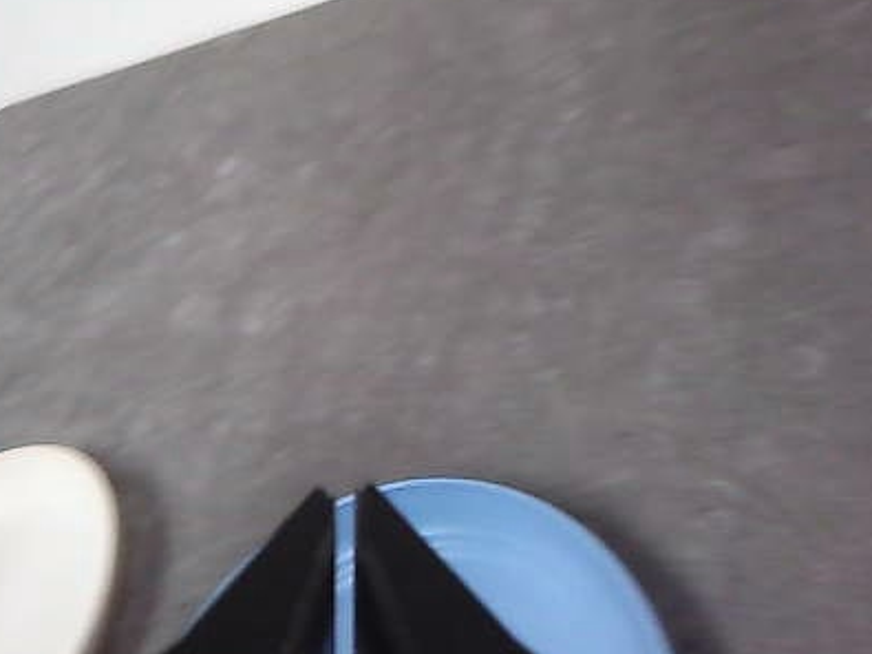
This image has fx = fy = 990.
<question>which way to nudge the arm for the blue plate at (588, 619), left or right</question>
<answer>right</answer>
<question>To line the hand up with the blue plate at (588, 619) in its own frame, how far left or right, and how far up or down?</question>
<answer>right 8.3cm / down 15.7cm</answer>
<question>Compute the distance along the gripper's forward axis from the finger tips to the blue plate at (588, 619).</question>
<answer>17.0cm</answer>
